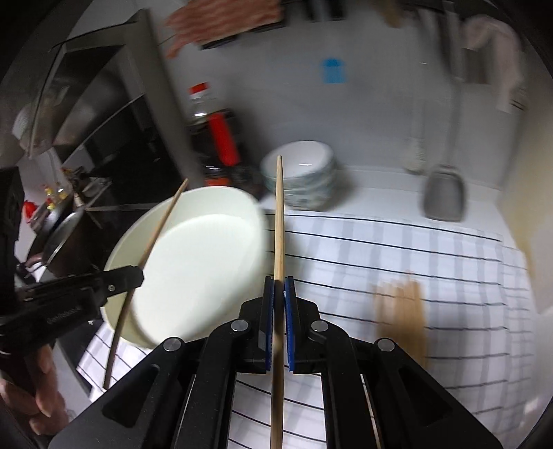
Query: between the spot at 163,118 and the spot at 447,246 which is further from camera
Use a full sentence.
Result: For the spot at 163,118 versus the spot at 447,246, the deeper object is the spot at 163,118.
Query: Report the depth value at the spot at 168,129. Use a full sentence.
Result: The depth of the spot at 168,129 is 37.0 cm.
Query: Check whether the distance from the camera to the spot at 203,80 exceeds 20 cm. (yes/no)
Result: yes
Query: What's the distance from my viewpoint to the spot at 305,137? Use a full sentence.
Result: Measured from the camera, the spot at 305,137 is 37.6 cm away.
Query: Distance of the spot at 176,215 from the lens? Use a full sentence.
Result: The picture puts the spot at 176,215 at a depth of 38.9 cm.
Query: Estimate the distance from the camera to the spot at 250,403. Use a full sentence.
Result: The range from the camera to the spot at 250,403 is 18.5 cm.
